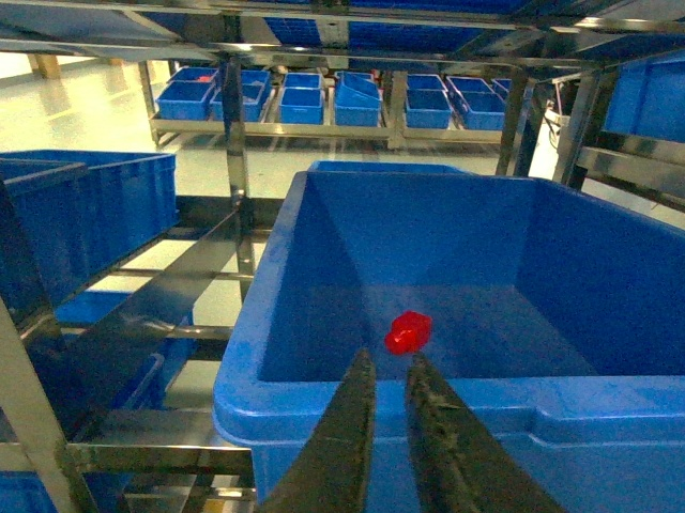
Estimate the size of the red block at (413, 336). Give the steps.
Real span: about 4.7 cm
Endpoints: (391, 326), (426, 342)
Apparent span = sqrt((426 - 391)^2 + (342 - 326)^2) = 38 px
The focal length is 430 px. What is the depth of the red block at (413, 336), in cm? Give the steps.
Depth = focal length * real span / apparent span = 430 * 4.7 / 38 = 53.2 cm
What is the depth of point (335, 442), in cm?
6.9
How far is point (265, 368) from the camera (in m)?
0.187
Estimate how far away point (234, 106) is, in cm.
91.6
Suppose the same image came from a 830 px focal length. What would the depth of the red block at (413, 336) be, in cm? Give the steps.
Depth = focal length * real span / apparent span = 830 * 4.7 / 38 = 102.7 cm
